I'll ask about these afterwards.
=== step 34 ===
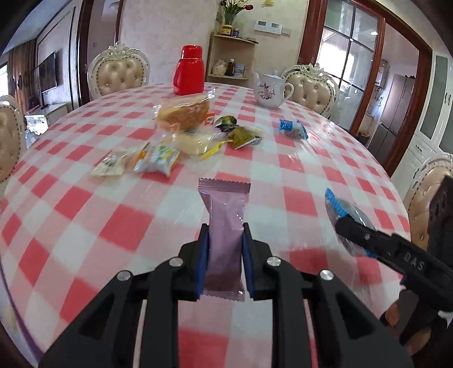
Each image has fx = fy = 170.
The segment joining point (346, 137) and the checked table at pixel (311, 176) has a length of five hundred eighteen millimetres.
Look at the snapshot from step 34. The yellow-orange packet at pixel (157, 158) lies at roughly two hundred forty-seven millimetres from the camera.
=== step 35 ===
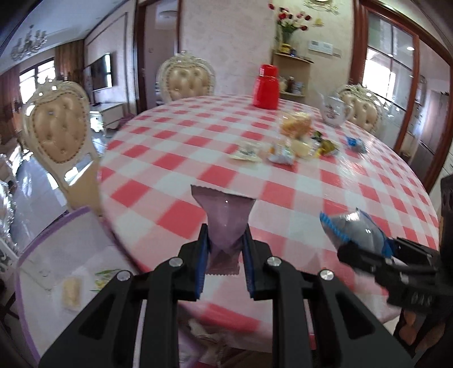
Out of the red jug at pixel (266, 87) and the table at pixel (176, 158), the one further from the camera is the red jug.
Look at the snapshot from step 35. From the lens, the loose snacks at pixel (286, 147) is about three hundred seventy-one millimetres away.
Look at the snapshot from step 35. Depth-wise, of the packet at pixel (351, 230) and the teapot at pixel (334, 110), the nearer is the packet.
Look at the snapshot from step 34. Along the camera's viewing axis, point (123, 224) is one hundred eighty-two millimetres out.
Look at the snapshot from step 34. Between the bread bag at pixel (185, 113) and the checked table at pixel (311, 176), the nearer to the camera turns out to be the bread bag.
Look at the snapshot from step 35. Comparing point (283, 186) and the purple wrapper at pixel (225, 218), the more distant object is point (283, 186).
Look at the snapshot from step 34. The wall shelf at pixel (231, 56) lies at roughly one thousand two hundred thirty-four millimetres from the camera.
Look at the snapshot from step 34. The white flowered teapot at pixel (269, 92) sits six hundred twenty-two millimetres from the camera.
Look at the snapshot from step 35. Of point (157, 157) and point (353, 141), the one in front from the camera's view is point (157, 157).
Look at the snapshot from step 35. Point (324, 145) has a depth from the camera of four hundred twenty-six millimetres.
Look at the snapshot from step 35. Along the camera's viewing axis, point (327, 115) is seven hundred one millimetres out.
